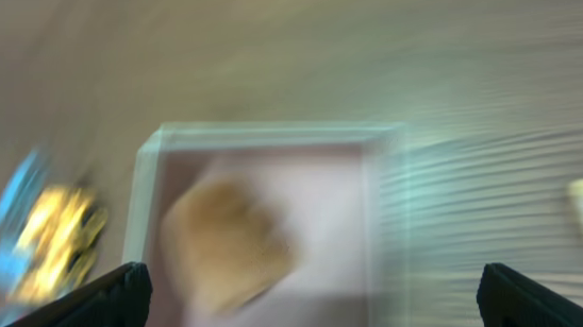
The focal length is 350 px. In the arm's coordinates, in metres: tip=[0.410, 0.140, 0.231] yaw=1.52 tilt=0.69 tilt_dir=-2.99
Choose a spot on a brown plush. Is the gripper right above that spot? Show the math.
Brown plush: pixel (228, 255)
Where the gripper would land: (351, 255)
Offset right in the image ≈ -0.094 m
Offset up in the image ≈ 0.001 m
Image right, in the arm's axes = (cos(yaw), sin(yaw)) = (cos(1.52), sin(1.52)) = (0.051, 0.999)
Image up, in the arm's axes = (-sin(yaw), cos(yaw)) = (-0.999, 0.051)
Move = offset right × image right + offset up × image up = -0.094 × (0.051, 0.999) + 0.001 × (-0.999, 0.051) = (-0.006, -0.094) m
Target = tip + move = (0.410, 0.140) + (-0.006, -0.094) = (0.404, 0.046) m
Distance to move = √((-0.006)² + (-0.094)²) = 0.094 m
Lined up (within 0.02 m)? 0.094 ≥ 0.02, so no
